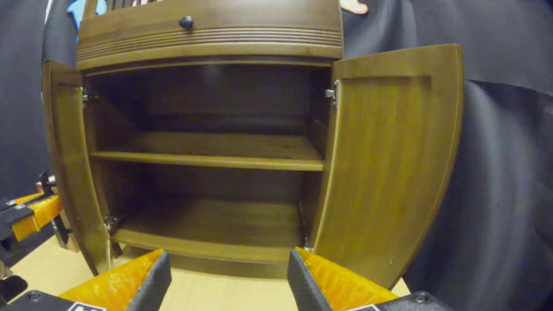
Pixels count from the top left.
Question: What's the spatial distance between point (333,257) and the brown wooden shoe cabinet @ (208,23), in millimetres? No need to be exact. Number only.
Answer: 556

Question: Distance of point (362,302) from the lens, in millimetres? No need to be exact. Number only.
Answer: 86

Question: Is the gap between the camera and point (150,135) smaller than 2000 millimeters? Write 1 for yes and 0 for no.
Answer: 1

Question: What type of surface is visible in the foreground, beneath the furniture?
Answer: A pale, light-coloured flat surface

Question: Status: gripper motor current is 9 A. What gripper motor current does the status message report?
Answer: The reported gripper motor current is 9 A.

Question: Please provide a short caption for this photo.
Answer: Open, empty wooden cabinet

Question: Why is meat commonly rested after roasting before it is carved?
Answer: Resting allows the meat to retain more of its juices when it is carved.

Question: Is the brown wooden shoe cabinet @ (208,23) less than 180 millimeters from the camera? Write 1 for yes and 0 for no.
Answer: 0

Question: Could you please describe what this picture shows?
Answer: The picture shows a brown wooden cabinet with both doors open and empty shelves, set before dark draped fabric, with orange-covered gripper fingers in the foreground.

